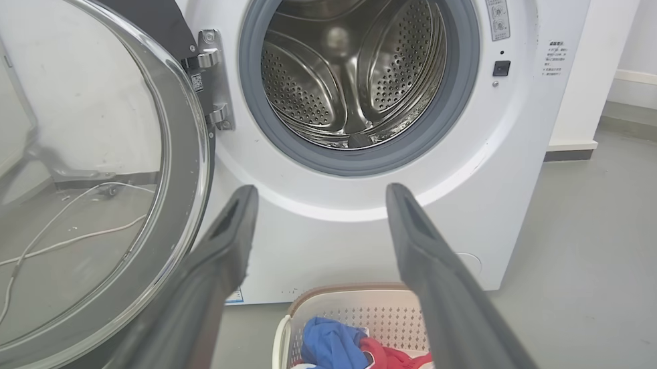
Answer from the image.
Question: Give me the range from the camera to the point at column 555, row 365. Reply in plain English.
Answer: Relative to the camera, the point at column 555, row 365 sits at a depth of 0.578 m.

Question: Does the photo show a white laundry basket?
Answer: yes

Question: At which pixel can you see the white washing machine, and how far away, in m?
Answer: column 356, row 236, 0.597 m

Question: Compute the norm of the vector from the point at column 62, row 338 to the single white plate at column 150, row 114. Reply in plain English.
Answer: I can't answer that: there isn't a single white plate in the photo.

